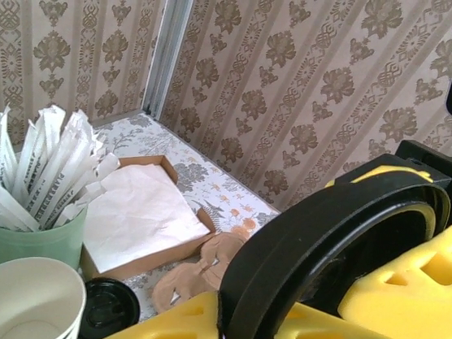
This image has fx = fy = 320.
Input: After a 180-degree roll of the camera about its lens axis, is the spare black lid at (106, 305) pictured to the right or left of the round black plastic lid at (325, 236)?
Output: right
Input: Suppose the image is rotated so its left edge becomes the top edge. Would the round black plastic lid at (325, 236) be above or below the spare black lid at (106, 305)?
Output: below
